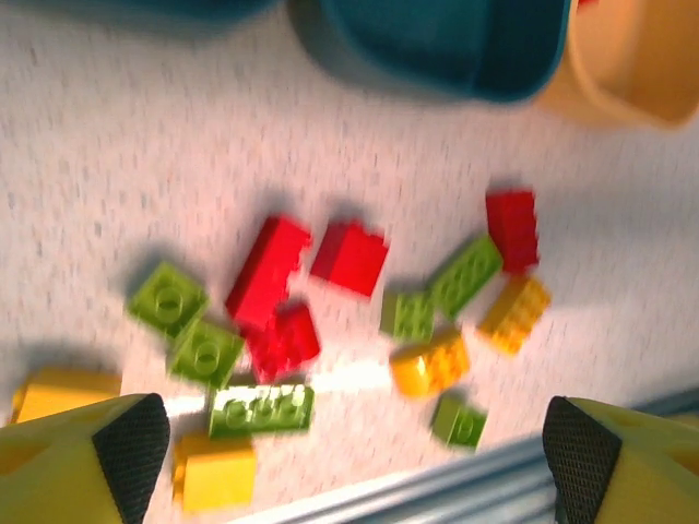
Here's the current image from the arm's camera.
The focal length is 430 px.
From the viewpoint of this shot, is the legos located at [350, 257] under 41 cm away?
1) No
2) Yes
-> 2
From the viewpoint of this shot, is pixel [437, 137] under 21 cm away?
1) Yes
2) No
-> 2
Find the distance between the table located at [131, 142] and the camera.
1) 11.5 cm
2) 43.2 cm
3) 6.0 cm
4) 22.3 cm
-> 4
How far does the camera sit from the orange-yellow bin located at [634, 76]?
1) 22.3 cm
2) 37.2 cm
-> 2
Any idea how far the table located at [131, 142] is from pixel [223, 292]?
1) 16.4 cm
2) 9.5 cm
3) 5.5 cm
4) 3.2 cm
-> 2
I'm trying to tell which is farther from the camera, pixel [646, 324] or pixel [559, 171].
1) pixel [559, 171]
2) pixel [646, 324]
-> 2
